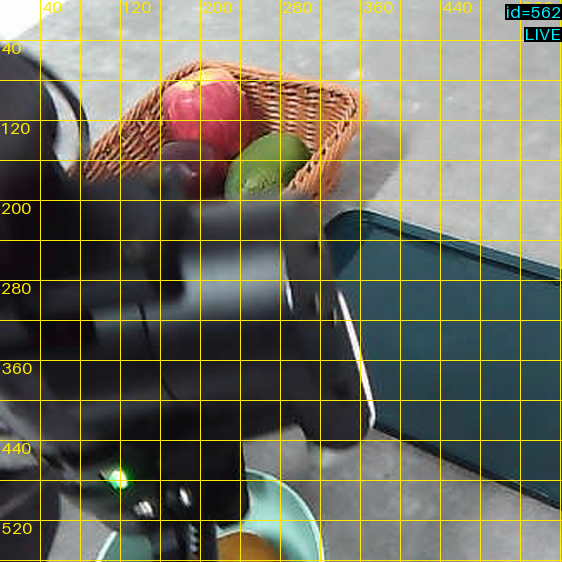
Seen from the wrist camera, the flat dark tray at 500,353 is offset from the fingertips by 102 millimeters to the right.
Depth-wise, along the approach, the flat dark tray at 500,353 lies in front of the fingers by 349 millimeters.
